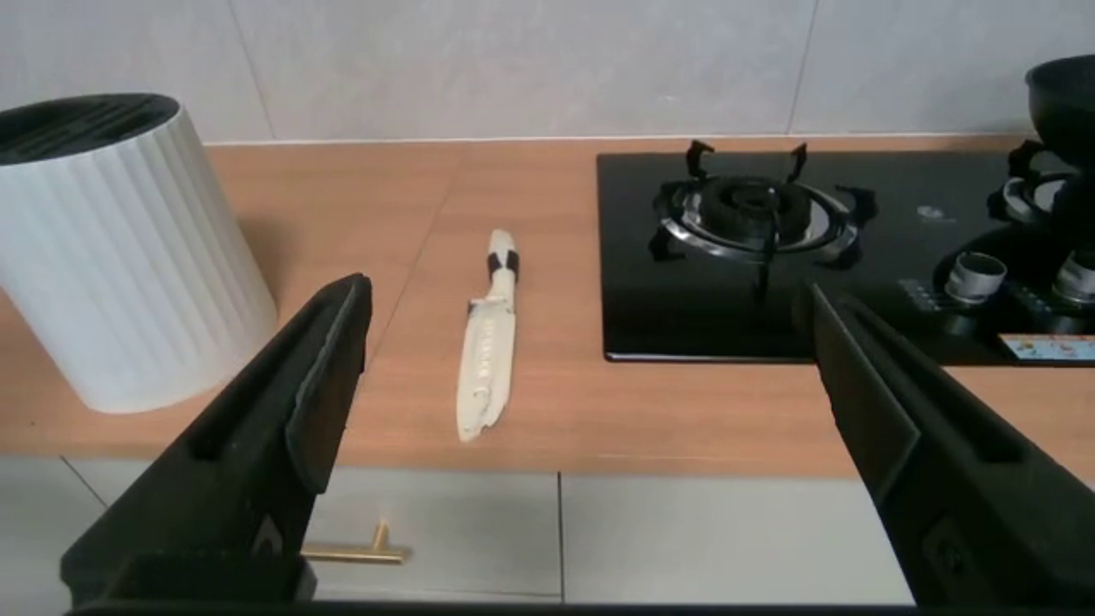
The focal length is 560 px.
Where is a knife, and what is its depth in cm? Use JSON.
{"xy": [485, 336], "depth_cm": 43.5}
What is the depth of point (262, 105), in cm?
83.8
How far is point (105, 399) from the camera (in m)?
0.395
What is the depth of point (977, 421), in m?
0.086
